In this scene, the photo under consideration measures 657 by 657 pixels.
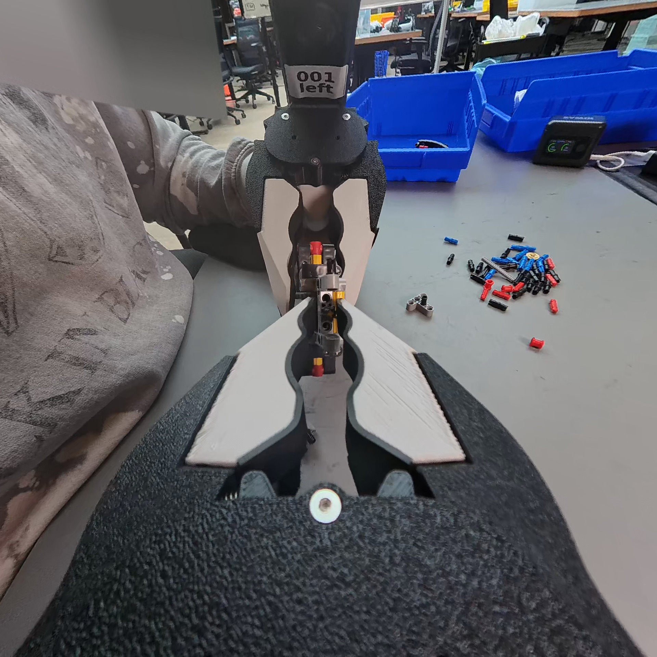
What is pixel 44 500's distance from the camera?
0.568 ft

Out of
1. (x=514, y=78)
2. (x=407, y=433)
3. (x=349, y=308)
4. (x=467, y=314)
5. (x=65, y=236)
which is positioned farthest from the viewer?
(x=514, y=78)

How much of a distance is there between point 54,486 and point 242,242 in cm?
27.7

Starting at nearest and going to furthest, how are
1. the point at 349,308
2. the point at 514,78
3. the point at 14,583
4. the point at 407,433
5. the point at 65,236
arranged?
the point at 407,433 → the point at 349,308 → the point at 14,583 → the point at 65,236 → the point at 514,78

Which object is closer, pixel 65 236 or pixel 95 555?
pixel 95 555

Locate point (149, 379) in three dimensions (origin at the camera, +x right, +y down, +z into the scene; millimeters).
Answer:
(-139, 40, 214)

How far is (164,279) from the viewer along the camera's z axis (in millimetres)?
295

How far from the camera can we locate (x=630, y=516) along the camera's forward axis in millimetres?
150

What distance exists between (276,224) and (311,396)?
12.8cm

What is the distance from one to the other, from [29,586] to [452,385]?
24.9cm

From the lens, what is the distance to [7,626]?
14.3cm

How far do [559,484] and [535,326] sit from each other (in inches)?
5.12

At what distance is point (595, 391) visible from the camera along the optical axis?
197 millimetres

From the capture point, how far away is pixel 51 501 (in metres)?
0.173

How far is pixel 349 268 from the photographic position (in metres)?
0.177

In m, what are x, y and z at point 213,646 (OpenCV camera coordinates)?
(-0.016, 0.043, 0.037)

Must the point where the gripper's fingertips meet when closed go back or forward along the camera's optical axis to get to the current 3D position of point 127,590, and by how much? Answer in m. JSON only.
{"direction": "back", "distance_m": 0.111}

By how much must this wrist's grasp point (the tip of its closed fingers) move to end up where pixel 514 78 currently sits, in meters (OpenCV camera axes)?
(0.386, -0.504, 0.420)

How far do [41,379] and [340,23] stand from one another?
0.257 meters

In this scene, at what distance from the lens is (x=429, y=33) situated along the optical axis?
121.87 inches

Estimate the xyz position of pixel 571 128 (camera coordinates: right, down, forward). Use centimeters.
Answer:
(36.6, -30.1, 41.5)

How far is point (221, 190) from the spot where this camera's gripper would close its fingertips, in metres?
0.247

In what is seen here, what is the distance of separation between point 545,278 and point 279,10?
0.299 meters

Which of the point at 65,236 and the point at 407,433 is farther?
the point at 65,236

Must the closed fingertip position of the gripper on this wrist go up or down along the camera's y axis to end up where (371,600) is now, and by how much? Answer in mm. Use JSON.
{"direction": "down", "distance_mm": 55}

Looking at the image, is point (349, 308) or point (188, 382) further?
point (188, 382)

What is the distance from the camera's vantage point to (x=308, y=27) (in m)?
0.141
